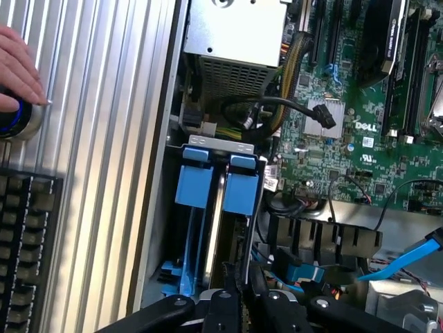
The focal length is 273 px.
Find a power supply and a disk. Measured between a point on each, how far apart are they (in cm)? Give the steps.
Power supply: at (235, 34), depth ≈ 17.7 cm
Disk: at (241, 197), depth ≈ 18.6 cm
Difference across the image ≈ 10.8 cm
Depth difference = 18.6 − 17.7 = 0.9 cm
Distance = √(difference across the image² + depth difference²) = √(10.8² + 0.9²) = 10.8 cm
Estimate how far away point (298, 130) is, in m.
0.326
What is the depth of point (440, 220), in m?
0.341
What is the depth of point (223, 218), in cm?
19.2
